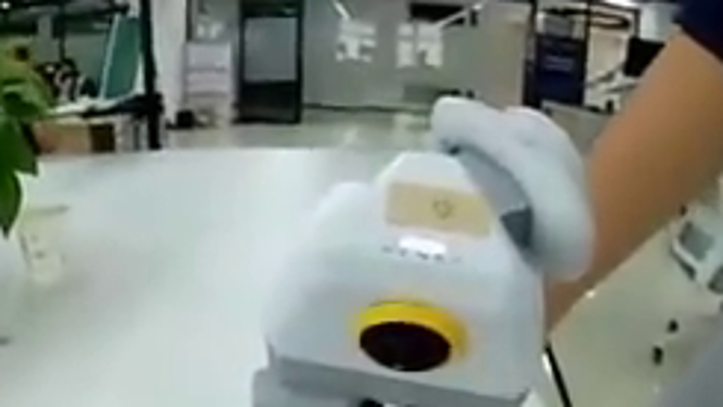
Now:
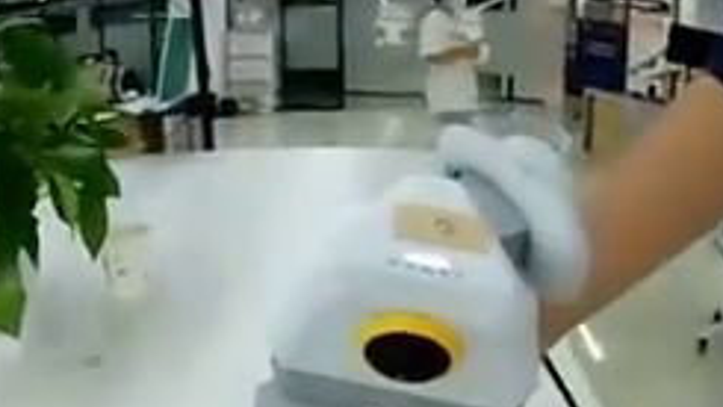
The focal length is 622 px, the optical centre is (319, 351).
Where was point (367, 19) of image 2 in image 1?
[327, 32]
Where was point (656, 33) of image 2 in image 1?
[615, 49]
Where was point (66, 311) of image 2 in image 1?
out of view
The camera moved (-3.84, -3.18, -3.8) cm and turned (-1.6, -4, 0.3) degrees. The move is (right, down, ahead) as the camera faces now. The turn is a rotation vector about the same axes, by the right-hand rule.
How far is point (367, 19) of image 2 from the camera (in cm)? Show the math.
Match in image 1: (327, 32)
Lens distortion: too large to triangulate
Depth ≈ 506.0 cm
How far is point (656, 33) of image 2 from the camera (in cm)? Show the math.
Match in image 1: (615, 49)
Lens distortion: too large to triangulate
Depth ≈ 482.6 cm
